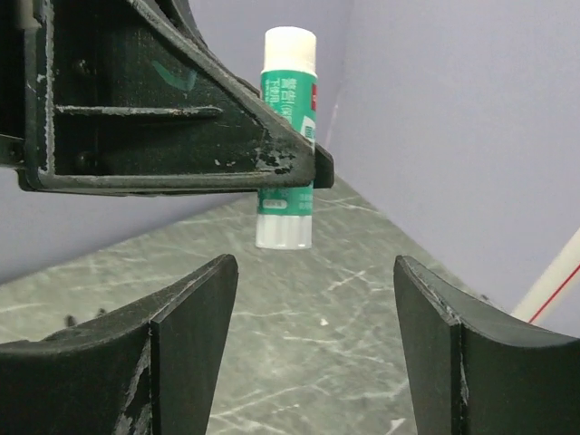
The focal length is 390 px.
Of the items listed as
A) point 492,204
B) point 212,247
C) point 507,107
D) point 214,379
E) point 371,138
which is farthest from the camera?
point 371,138

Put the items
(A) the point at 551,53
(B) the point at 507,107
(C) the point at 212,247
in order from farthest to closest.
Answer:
(C) the point at 212,247 > (B) the point at 507,107 > (A) the point at 551,53

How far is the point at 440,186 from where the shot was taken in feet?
2.258

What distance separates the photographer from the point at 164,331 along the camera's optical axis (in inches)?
3.51

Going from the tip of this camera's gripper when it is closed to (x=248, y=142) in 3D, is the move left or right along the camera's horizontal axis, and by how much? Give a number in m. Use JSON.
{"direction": "left", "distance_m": 0.023}

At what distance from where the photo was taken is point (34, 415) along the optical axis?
57 mm

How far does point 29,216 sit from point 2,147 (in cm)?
59.1

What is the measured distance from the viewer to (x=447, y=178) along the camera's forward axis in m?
0.672

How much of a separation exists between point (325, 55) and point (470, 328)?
2.522 ft

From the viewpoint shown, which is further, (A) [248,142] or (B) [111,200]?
(B) [111,200]

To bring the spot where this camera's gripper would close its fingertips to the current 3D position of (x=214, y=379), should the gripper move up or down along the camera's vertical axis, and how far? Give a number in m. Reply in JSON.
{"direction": "down", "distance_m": 0.033}

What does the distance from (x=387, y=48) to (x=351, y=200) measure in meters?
0.315

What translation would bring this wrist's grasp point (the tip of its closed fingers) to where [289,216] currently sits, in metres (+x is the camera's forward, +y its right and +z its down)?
(-0.016, -0.010, -0.018)

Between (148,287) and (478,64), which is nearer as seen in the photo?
(478,64)

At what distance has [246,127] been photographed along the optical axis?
0.131 meters

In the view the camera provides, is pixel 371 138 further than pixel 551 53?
Yes

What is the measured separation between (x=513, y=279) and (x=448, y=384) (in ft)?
2.103

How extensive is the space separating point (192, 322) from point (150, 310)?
0.047ft

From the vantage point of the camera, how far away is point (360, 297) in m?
0.663

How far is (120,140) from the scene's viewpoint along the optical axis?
0.141m

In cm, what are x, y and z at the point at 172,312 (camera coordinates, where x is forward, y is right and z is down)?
(9.4, -2.7, 2.2)

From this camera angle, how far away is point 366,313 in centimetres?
64.1

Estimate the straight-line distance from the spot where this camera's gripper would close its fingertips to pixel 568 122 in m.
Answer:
0.503

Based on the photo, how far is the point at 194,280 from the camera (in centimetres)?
11.7

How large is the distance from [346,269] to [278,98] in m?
0.601

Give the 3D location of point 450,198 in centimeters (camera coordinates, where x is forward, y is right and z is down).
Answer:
(67.8, 28.8, -3.5)

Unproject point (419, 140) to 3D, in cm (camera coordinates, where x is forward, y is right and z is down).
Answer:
(69.9, 23.7, -14.0)
